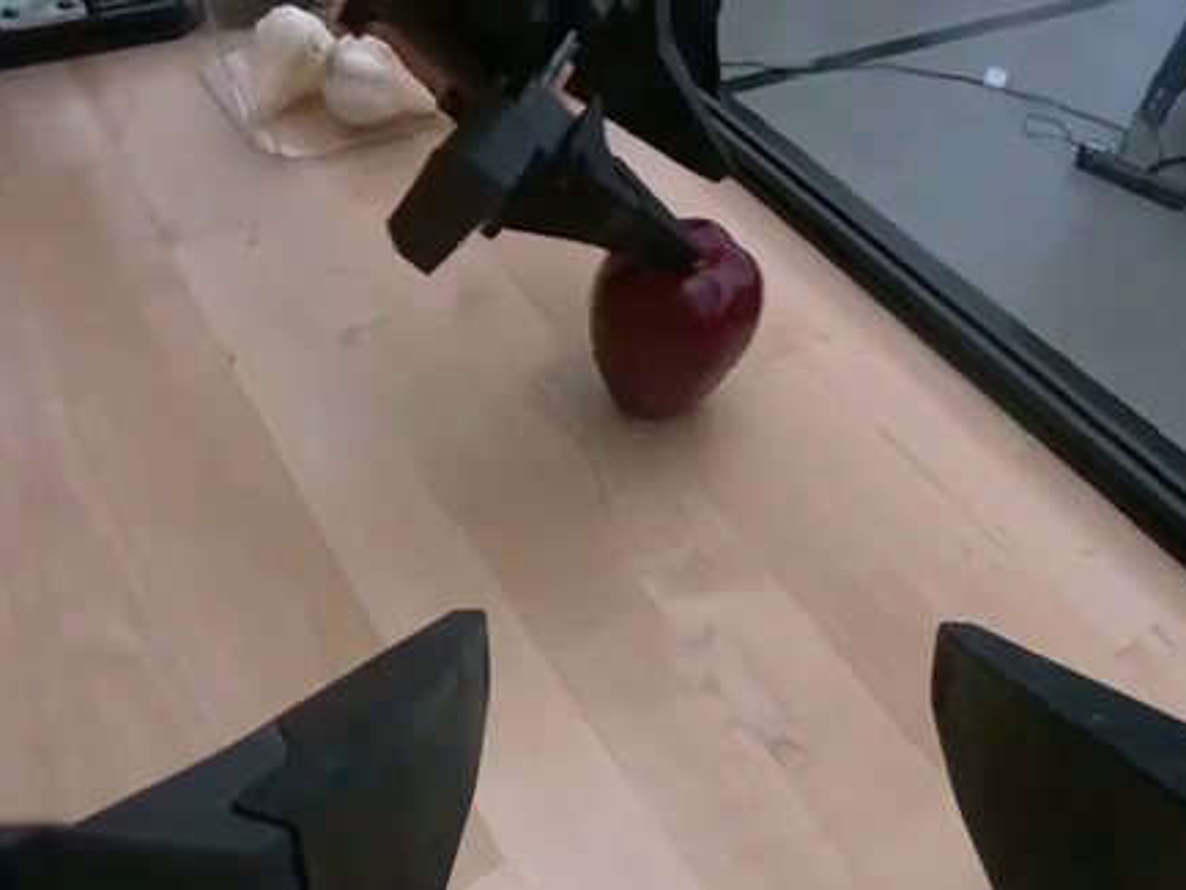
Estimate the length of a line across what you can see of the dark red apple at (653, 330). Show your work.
True size ≈ 7.5 cm
Opposite edges: (596, 359), (761, 279)
Size in the image = √((761 - 596)² + (359 - 279)²) = 183 px
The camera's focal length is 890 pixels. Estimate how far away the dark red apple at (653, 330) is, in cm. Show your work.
Distance from the camera = focal length × true size / size in the image = 890 × 7.5 / 183 = 36.5 cm
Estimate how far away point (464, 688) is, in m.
0.092
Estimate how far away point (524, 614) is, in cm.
33.2
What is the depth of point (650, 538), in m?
0.359
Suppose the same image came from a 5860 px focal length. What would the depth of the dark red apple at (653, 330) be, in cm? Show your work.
Distance from the camera = focal length × true size / size in the image = 5860 × 7.5 / 183 = 240.2 cm
